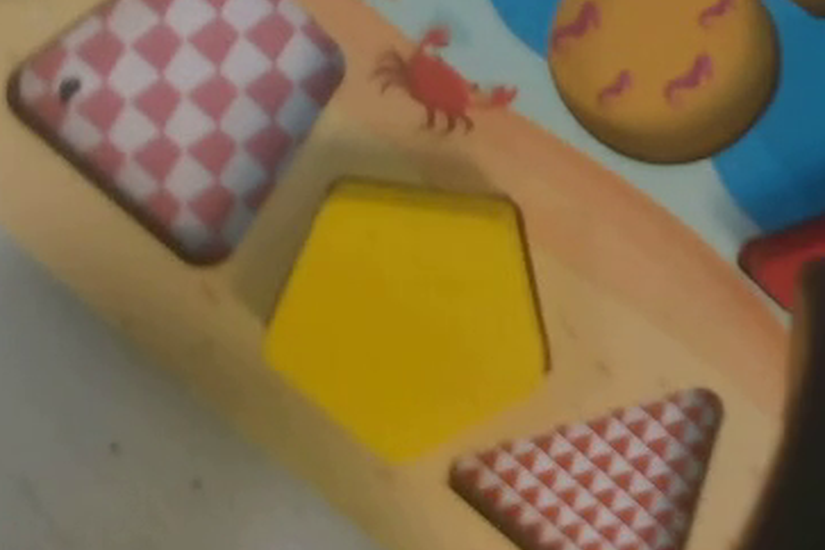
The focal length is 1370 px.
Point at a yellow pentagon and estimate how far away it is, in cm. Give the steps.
Position in the image: (410, 319)
Endpoints: (394, 460), (423, 189)
Apparent size = sqrt((423 - 394)^2 + (460 - 189)^2) = 273 px
Actual size: about 3.5 cm
Depth = focal length * actual size / apparent size = 1370 * 3.5 / 273 = 17.6 cm
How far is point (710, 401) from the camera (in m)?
0.18
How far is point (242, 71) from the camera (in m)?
0.18
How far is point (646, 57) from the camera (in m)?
0.18
